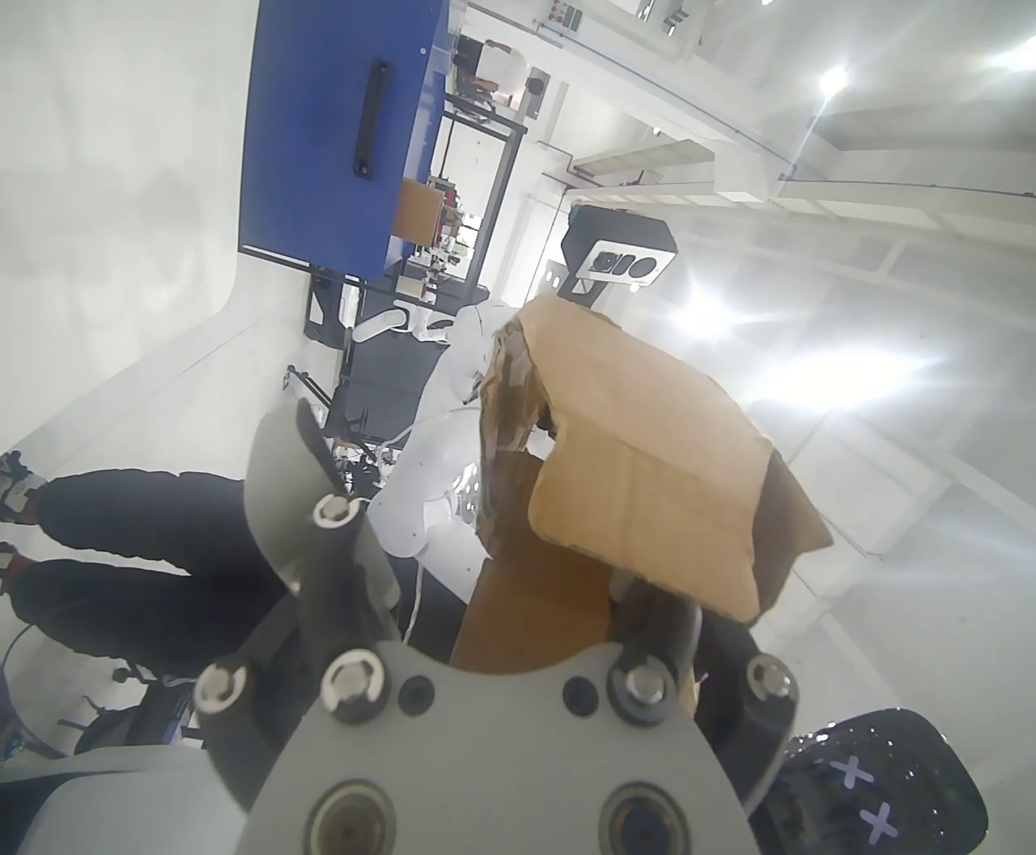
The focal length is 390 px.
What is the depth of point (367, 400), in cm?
427.1
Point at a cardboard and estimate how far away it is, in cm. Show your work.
Location: (418, 206)
Endpoints: (412, 242), (425, 184)
Size in pixels = sqrt((425 - 412)^2 + (242 - 184)^2) = 59 px
Physical size: about 8.6 cm
Distance = focal length * physical size / size in pixels = 390 * 8.6 / 59 = 56.8 cm
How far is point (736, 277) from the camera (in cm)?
578.6
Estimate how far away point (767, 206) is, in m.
5.402
